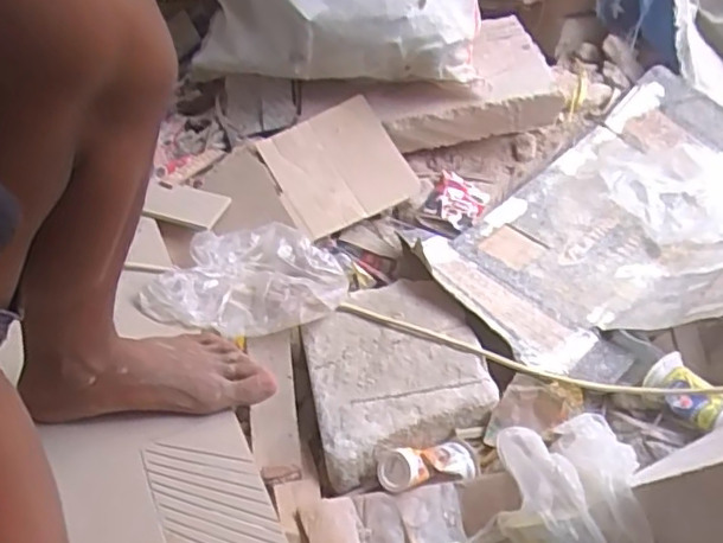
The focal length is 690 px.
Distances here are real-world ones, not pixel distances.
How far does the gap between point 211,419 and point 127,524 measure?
134 mm

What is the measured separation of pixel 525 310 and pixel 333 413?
30.0cm

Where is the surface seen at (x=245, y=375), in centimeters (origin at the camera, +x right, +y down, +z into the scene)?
(-12.4, 11.2, 74.0)

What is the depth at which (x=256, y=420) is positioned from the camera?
77.0cm

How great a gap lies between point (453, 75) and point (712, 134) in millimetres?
449

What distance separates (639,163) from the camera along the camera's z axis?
3.519ft

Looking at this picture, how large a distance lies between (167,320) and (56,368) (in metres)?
0.20

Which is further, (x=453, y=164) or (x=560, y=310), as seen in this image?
(x=453, y=164)

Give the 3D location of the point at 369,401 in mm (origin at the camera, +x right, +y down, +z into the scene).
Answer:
(8, 141, 745)

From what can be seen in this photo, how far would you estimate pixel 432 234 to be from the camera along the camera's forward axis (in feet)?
3.28

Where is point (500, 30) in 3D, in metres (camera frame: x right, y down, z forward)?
(0.222, -0.385, 1.098)

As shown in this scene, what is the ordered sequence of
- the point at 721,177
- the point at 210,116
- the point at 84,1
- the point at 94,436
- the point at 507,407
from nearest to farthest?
the point at 84,1
the point at 94,436
the point at 507,407
the point at 721,177
the point at 210,116

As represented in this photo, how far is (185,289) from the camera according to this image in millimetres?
840

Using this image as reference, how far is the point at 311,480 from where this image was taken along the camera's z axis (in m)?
0.72

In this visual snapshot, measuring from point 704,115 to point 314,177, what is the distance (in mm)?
642

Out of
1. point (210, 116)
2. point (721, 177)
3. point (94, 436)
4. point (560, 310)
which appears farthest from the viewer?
point (210, 116)

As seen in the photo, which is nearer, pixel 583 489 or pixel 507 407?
pixel 583 489

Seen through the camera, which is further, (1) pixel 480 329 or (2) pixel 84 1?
(1) pixel 480 329

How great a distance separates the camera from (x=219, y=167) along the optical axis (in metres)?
1.05

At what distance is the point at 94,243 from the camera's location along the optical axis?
19.51 inches

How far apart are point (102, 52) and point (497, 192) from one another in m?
0.82

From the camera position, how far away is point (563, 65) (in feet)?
4.06

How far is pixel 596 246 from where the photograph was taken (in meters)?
1.00
